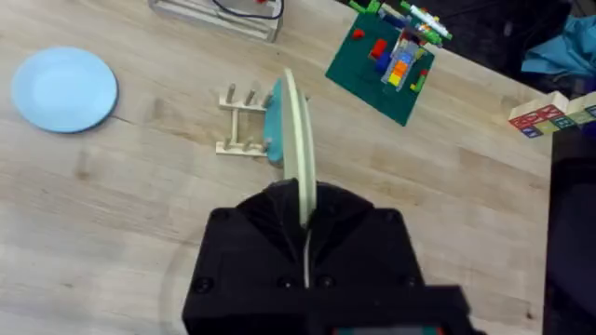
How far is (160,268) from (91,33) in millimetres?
329

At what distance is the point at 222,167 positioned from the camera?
477 millimetres

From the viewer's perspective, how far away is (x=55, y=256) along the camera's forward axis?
400 millimetres

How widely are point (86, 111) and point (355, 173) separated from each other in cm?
38.2

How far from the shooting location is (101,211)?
0.422m

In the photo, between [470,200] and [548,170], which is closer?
[470,200]

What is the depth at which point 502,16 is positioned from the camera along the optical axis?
1.882 m

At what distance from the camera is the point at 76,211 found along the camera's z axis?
41.5cm

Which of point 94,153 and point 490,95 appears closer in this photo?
point 94,153

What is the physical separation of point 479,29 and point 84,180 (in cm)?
198.7

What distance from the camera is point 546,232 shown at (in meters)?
0.628

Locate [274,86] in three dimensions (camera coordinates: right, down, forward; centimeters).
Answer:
(-3.9, -10.7, 47.5)

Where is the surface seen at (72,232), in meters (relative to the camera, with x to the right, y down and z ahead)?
(-0.277, 0.084, 0.409)

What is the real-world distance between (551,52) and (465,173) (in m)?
1.507

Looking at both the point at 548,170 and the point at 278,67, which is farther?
the point at 548,170

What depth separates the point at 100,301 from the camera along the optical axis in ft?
1.325

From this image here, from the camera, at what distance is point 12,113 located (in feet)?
1.363

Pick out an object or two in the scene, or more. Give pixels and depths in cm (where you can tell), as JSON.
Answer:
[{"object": "green brick baseplate", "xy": [360, 73], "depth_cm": 57.2}, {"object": "small wooden dish rack", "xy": [239, 122], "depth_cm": 49.5}, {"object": "teal plate", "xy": [277, 131]}, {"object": "pale cream plate", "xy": [296, 140]}, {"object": "light blue plate", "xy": [64, 88], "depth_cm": 43.3}]
